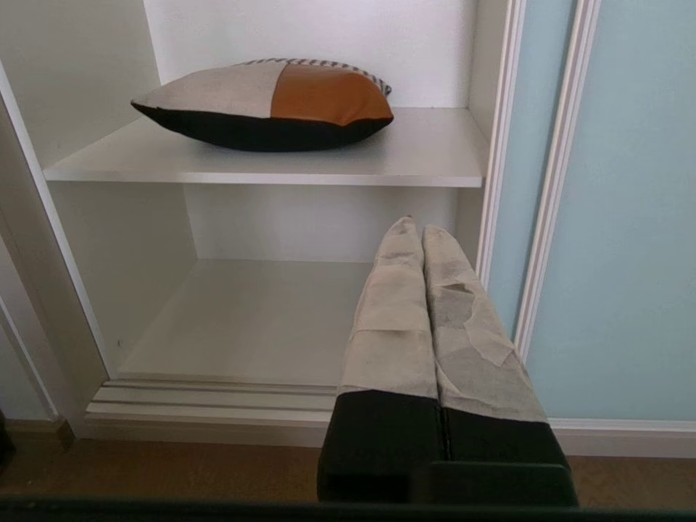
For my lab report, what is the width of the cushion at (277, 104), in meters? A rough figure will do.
0.16 meters

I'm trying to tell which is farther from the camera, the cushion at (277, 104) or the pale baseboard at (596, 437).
the pale baseboard

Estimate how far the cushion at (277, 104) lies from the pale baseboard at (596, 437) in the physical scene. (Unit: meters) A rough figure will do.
0.85 meters

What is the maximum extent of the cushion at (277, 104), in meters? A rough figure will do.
0.39 meters

